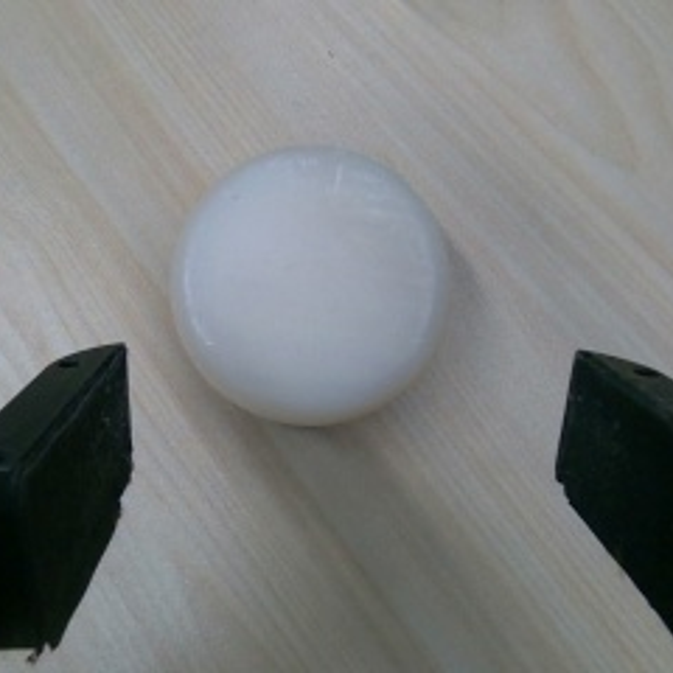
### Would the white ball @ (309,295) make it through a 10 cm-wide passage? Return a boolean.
true

